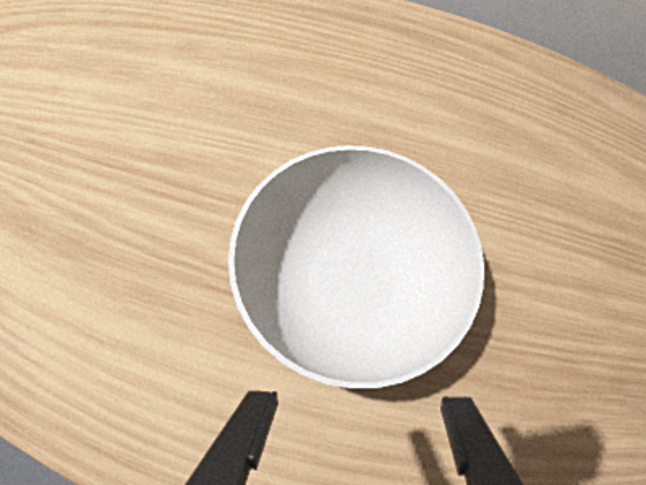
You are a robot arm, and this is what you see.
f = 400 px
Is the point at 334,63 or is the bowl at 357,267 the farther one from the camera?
point at 334,63
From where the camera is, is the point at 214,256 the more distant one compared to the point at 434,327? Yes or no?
Yes.
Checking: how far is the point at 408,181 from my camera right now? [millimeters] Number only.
255
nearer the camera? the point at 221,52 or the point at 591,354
point at 591,354
